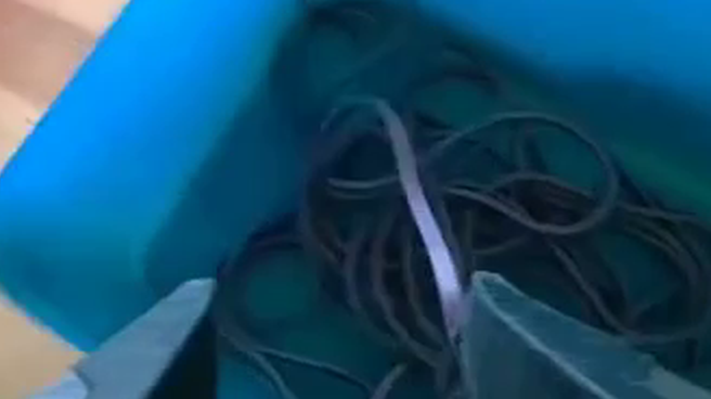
sensor-to-teal basket at (141, 122) distance: 7 in.
Image vertical correction to aim the jaws at the teal basket at (141, 122): Up.
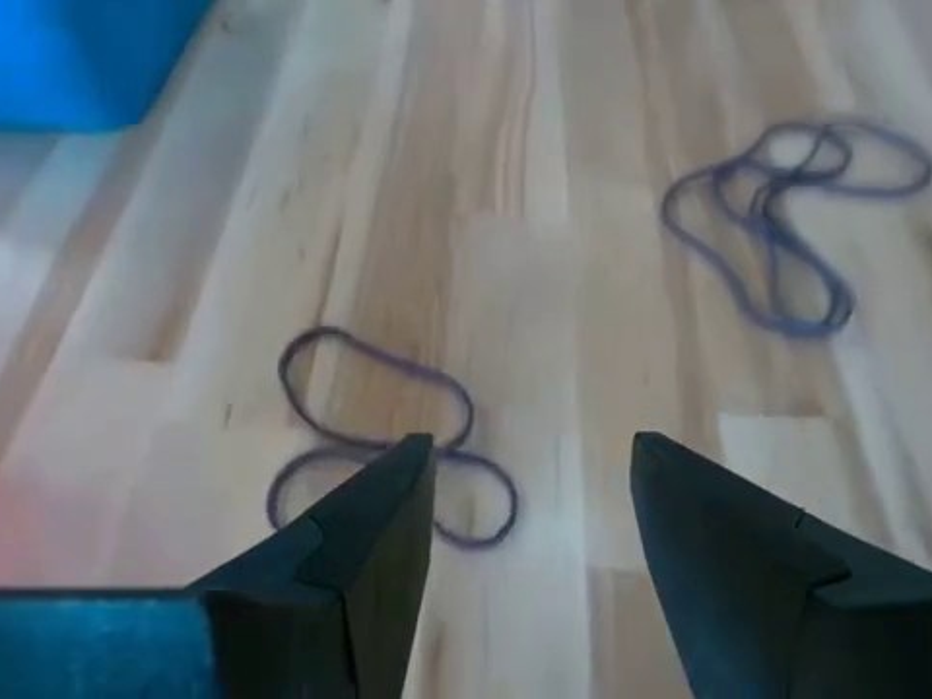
sensor-to-teal basket at (26, 55) distance: 9 in.
Image vertical correction to aim the jaws at the teal basket at (26, 55): Up.
